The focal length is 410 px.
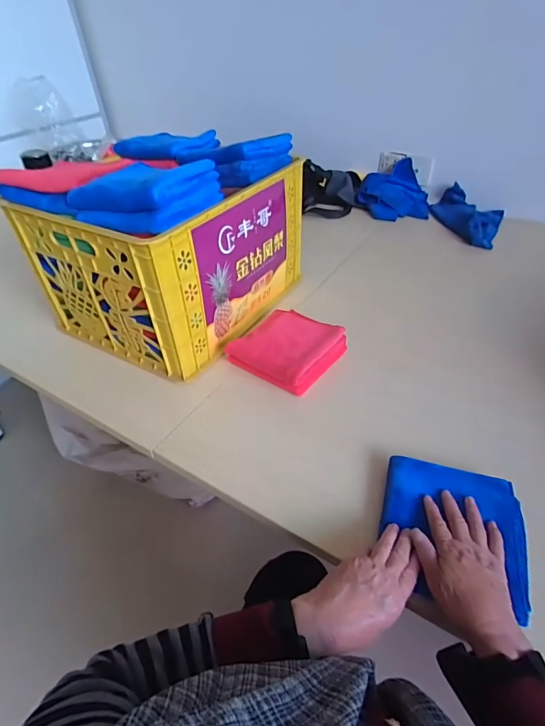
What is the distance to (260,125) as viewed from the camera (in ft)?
7.431

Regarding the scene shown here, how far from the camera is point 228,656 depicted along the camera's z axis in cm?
38.4

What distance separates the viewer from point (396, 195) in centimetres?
149.2

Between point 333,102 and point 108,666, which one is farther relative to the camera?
point 333,102

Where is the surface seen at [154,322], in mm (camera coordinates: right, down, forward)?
(-200, -70, 703)

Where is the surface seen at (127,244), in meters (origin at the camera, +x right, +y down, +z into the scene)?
(-0.216, -0.178, 0.615)

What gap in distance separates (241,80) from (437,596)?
2573 millimetres

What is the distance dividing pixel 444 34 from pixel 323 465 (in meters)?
1.864

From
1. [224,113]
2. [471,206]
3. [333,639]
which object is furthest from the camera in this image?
[224,113]

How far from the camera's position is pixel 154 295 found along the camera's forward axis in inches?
26.01

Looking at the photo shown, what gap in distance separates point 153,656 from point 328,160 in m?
2.199

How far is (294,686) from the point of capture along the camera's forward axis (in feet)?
0.947

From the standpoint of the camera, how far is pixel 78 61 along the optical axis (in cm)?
205.0

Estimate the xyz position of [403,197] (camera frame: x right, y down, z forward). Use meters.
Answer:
(0.487, -0.619, 1.489)

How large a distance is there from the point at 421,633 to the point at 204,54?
9.019 feet

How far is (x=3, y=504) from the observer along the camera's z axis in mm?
1973

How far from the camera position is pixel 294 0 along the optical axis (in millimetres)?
1962

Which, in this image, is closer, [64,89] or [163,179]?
[163,179]

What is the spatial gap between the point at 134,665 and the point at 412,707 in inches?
9.28

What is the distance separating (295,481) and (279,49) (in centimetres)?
233.4

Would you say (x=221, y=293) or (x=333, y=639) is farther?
(x=221, y=293)

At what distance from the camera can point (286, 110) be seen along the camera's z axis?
218.6 cm

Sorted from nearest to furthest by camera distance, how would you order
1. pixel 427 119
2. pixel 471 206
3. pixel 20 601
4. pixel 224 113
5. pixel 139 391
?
pixel 139 391, pixel 471 206, pixel 427 119, pixel 20 601, pixel 224 113
